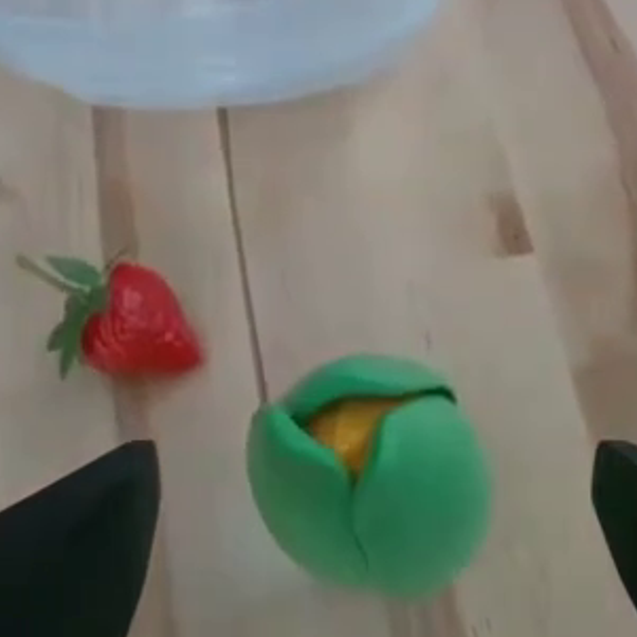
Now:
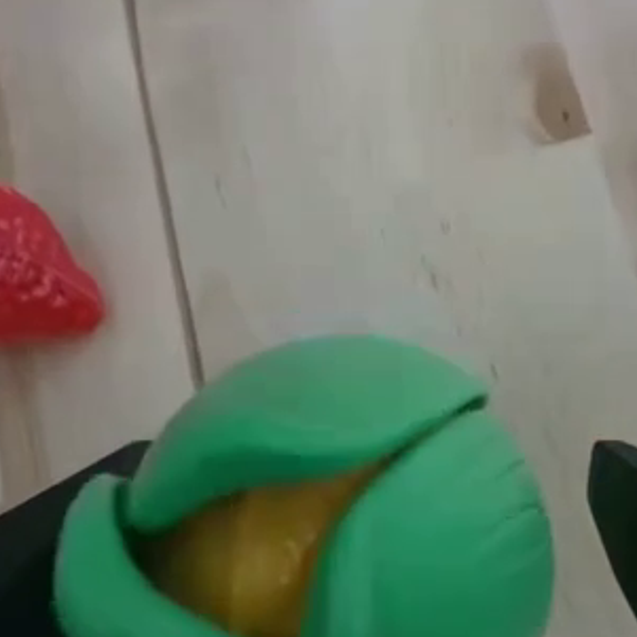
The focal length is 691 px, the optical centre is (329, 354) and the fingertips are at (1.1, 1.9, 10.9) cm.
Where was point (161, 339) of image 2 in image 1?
[239, 376]
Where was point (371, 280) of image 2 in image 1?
[384, 340]
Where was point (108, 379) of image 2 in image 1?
[198, 405]
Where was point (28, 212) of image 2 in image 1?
[162, 285]
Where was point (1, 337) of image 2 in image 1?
[138, 369]
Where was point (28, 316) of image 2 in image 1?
[160, 354]
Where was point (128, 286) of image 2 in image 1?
[217, 340]
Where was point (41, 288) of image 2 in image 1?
[169, 336]
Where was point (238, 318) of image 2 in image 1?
[293, 361]
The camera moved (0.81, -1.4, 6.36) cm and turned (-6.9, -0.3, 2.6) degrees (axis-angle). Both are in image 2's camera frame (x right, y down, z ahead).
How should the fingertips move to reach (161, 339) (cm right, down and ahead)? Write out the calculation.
In image 1: (239, 376)
Lens distortion: small
Corrected for the turn = (239, 376) rotated by (6.9, 0.3, -2.6) degrees = (242, 297)
Disparity in x = 242 - 161 = 81 px
Pixels from centre = 242 - 329 = -87 px
Depth = (focal length * move right - pixels from centre * move ahead) / disparity = (691 * 0.81 - (-87) * 6.36) / 81 = (559.71 - (-553.32)) / 81 = 1113.03 / 81 = 13.7 cm
Right of the camera = (x - centre x) * depth / focal length = (161 - 329) * 13.7 / 691 = -3.3 cm
Down from the camera = (y - centre y) * depth / focal length = (339 - 354) * 13.7 / 691 = -0.3 cm
Offset = (right, down, depth) - fingertips = (-3.3, -0.3, 13.7) - (1.1, 1.9, 10.9) = (-4.4, -2.2, 2.8) cm
Between the fingers? no
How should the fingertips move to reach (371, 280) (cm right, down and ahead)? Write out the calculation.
In image 1: (384, 340)
Lens distortion: small
Corrected for the turn = (384, 340) rotated by (6.9, 0.3, -2.6) degrees = (386, 254)
Disparity in y = 254 - 280 = -26 px
Pixels from centre = 254 - 354 = -100 px
Depth = (focal length * move down - pixels from centre * move ahead) / disparity = (691 * (-1.4) - (-100) * 6.36) / (-26) = (-967.4 - (-636)) / (-26) = -331.4 / (-26) = 12.7 cm
Right of the camera = (x - centre x) * depth / focal length = (371 - 329) * 12.7 / 691 = 0.8 cm
Down from the camera = (y - centre y) * depth / focal length = (280 - 354) * 12.7 / 691 = -1.4 cm
Offset = (right, down, depth) - fingertips = (0.8, -1.4, 12.7) - (1.1, 1.9, 10.9) = (-0.3, -3.3, 1.8) cm
Between the fingers? no
